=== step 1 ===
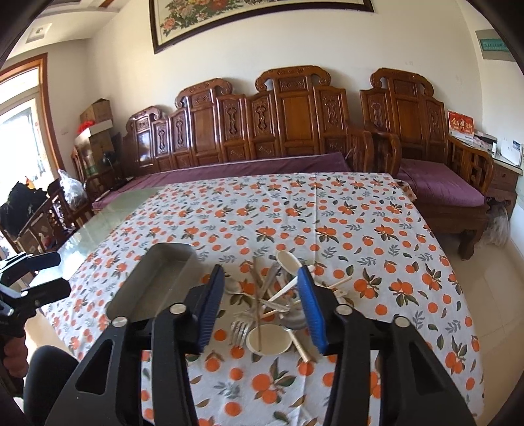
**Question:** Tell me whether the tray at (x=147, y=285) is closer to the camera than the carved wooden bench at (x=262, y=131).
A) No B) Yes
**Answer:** B) Yes

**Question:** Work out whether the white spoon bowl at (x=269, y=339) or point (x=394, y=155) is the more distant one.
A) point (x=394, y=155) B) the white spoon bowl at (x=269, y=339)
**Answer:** A) point (x=394, y=155)

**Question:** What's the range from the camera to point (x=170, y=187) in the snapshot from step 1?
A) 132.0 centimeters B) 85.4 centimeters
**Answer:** B) 85.4 centimeters

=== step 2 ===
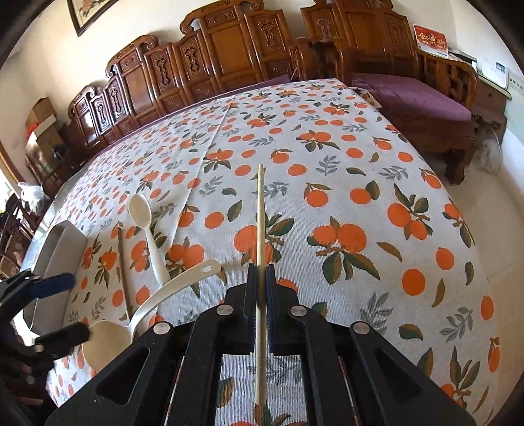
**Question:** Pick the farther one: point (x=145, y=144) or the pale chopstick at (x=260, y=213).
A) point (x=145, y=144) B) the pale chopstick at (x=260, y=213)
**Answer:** A) point (x=145, y=144)

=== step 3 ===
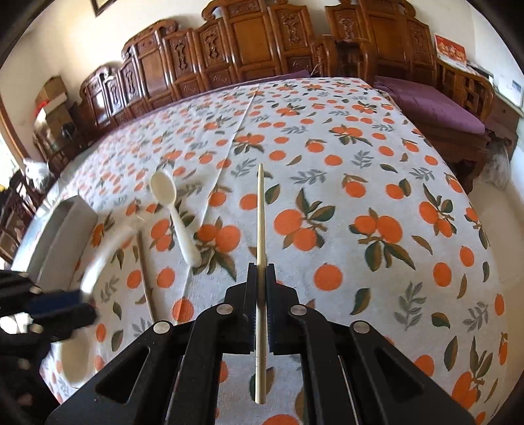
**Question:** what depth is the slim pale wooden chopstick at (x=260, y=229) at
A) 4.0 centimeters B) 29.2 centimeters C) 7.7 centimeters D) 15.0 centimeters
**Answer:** D) 15.0 centimeters

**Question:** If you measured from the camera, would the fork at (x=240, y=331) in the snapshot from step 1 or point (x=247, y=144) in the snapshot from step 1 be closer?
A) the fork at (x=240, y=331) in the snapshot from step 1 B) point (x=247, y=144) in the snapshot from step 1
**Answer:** A) the fork at (x=240, y=331) in the snapshot from step 1

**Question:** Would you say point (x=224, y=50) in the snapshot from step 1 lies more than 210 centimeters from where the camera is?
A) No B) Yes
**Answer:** A) No

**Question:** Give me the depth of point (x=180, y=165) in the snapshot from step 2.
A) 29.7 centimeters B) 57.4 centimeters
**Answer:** A) 29.7 centimeters

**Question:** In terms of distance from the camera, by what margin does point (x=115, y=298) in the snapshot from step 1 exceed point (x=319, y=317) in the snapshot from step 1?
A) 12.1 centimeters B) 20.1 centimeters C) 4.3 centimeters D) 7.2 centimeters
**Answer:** B) 20.1 centimeters

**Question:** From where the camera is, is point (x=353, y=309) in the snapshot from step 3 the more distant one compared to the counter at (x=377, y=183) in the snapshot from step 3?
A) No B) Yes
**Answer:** A) No

